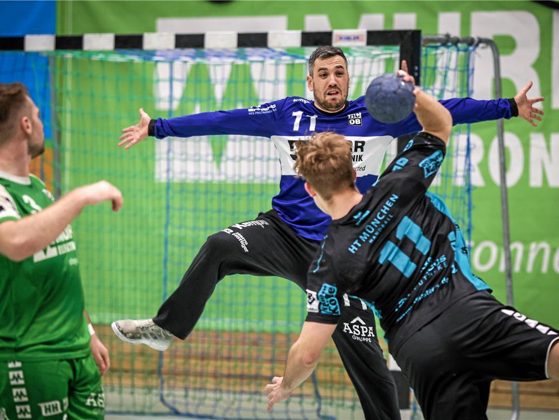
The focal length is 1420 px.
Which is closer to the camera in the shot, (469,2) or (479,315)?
(479,315)

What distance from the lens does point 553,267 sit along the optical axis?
44.1 ft

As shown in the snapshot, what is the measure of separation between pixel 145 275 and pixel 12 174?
884 centimetres

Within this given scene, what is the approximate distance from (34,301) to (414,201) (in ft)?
5.57

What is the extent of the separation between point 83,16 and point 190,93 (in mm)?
1408

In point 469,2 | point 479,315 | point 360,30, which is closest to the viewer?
point 479,315

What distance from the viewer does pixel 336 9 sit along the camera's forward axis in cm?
1434

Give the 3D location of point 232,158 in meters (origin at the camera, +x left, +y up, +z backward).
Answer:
(0.48, 0.53, -14.52)

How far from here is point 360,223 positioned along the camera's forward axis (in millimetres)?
6106

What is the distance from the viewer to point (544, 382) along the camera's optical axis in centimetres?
1335

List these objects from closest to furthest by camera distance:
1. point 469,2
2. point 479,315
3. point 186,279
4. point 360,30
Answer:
point 479,315, point 186,279, point 360,30, point 469,2

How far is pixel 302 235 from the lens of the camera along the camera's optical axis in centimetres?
898

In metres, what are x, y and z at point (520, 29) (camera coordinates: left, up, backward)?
(-2.30, 1.73, -13.62)

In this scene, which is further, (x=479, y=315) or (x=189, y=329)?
(x=189, y=329)

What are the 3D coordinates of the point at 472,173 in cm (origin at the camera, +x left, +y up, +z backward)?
(-186, 35, -1379)

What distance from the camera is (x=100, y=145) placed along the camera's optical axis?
15.2 meters

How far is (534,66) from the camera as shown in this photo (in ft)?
44.5

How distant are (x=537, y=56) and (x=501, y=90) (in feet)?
4.24

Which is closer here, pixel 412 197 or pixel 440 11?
pixel 412 197

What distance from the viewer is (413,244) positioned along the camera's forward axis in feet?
20.1

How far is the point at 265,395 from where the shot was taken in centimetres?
1394

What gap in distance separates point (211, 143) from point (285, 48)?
376 centimetres

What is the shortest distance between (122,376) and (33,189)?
28.7ft
